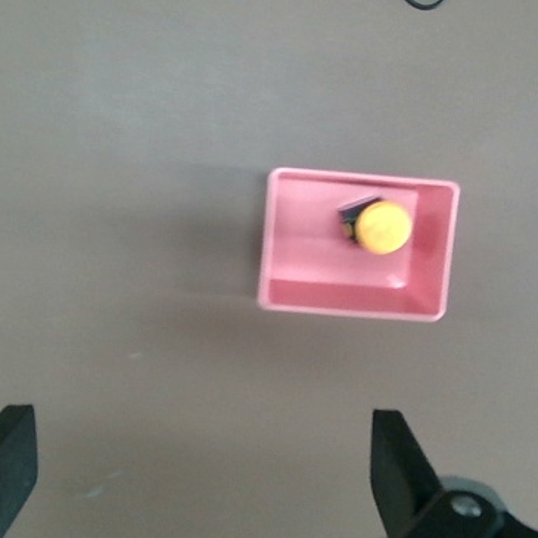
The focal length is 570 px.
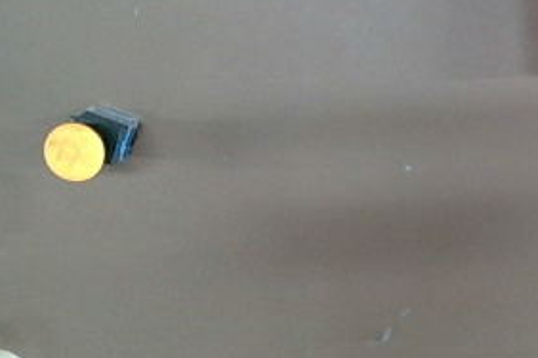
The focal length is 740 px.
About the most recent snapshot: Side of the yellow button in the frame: left.
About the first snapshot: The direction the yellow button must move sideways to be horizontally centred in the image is left.
